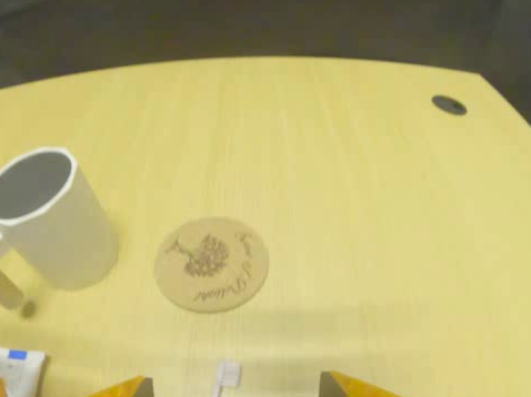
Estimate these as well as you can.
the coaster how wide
8.4 centimeters
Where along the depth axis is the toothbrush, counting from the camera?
22.1 centimeters
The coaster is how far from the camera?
27.1 centimeters
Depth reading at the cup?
18.7 centimeters
